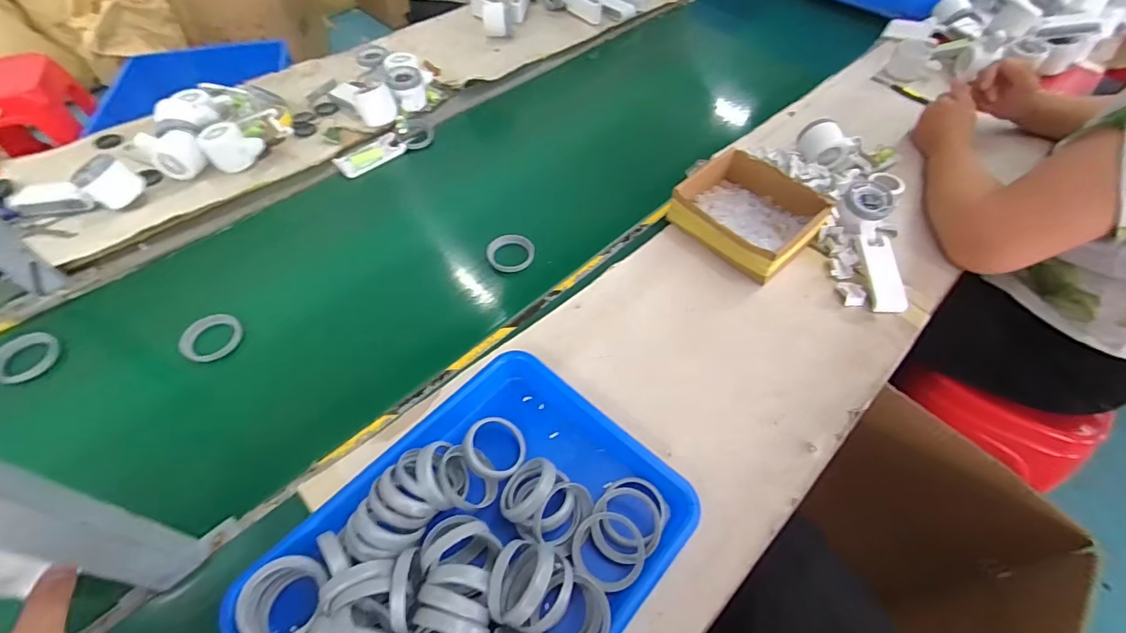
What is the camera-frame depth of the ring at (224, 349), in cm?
56.1
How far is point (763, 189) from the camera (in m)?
0.617
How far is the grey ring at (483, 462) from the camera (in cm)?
44.8
